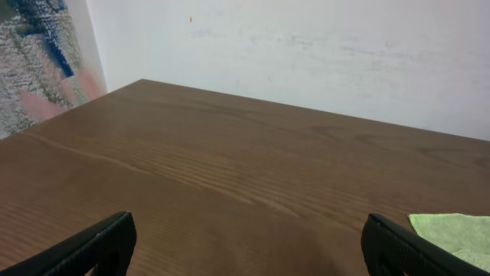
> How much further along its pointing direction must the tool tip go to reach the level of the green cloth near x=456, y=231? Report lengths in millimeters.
156
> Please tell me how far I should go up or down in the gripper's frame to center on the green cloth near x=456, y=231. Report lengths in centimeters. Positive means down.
16.9
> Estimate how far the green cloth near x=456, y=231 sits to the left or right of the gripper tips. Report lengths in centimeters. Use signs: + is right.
26.3
